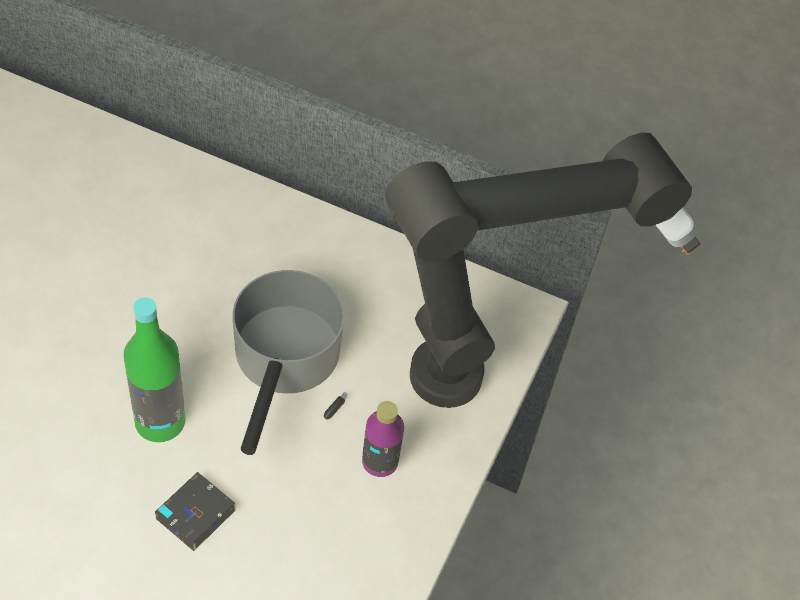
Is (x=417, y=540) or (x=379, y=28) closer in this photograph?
(x=417, y=540)

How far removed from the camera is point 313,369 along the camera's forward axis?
200.2 centimetres

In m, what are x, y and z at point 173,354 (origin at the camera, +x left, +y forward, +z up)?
(0.314, 1.834, -0.076)

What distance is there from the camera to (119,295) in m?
2.121

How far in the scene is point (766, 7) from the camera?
3.912 m

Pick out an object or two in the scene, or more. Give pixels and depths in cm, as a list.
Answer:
- plug (335, 406): 202.0 cm
- box (195, 511): 188.5 cm

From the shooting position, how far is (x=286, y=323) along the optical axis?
2.111 metres

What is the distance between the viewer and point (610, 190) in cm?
174.9

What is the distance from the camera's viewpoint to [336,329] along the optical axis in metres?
2.092

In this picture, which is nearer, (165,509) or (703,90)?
(165,509)

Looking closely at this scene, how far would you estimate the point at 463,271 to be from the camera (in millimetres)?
1795

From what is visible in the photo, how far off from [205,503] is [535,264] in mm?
739

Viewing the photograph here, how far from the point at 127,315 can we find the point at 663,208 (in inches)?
33.91

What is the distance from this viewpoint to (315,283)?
2.067m

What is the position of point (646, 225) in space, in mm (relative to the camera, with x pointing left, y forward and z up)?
(-337, 1807, 102)

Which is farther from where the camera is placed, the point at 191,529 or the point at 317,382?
the point at 317,382

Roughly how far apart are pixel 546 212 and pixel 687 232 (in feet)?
0.953

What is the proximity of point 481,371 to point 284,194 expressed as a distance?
0.488m
